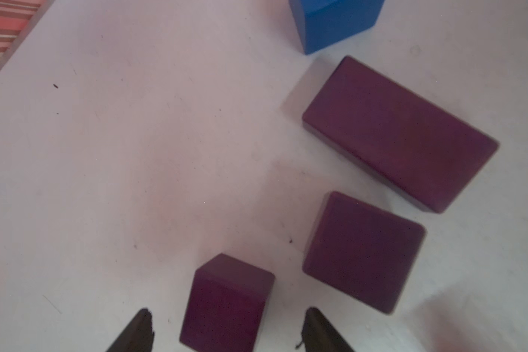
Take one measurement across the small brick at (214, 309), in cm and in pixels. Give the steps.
True size ≈ 3.0 cm
Opposite edges: (188, 301), (260, 323)
Apparent size = √((260 − 188)² + (323 − 301)²) = 75 px
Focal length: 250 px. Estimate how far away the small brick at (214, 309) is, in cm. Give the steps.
Depth = focal length × true size ÷ apparent size = 250 × 3.0 ÷ 75 = 10.0 cm
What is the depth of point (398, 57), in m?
0.11
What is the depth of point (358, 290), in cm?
8.5
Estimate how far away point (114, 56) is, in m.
0.16
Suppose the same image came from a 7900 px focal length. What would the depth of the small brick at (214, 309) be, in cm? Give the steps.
Depth = focal length × true size ÷ apparent size = 7900 × 3.0 ÷ 75 = 316.0 cm
